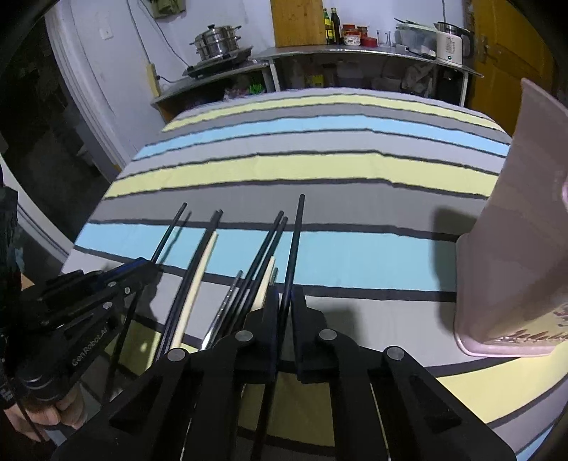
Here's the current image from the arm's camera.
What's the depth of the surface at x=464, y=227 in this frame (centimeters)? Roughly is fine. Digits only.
14
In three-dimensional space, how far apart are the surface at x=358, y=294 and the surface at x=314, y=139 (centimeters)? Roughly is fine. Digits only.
19
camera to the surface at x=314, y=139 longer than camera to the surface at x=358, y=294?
Yes.
